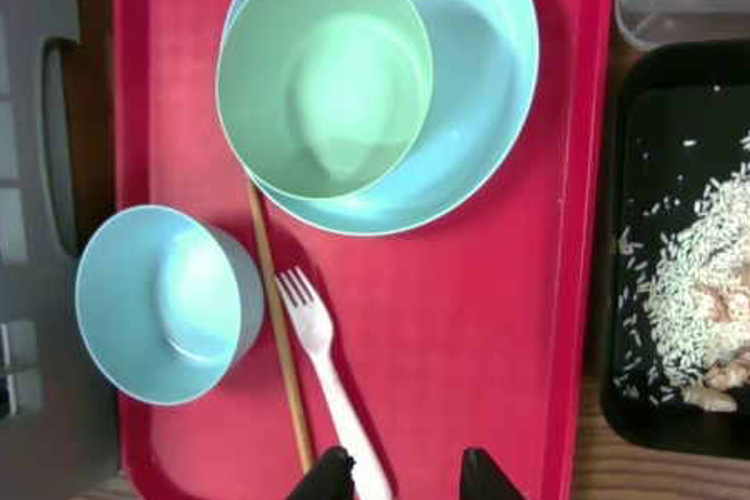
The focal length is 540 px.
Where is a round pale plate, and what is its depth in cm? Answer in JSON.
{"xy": [494, 90], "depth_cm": 29.1}
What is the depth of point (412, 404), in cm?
32.9
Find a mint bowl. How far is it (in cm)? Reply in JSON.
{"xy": [322, 84], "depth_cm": 32.0}
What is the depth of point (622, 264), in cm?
28.7
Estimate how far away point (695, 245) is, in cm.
27.5
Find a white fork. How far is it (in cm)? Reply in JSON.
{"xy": [330, 375], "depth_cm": 33.3}
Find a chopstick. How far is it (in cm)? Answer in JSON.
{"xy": [277, 324], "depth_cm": 34.2}
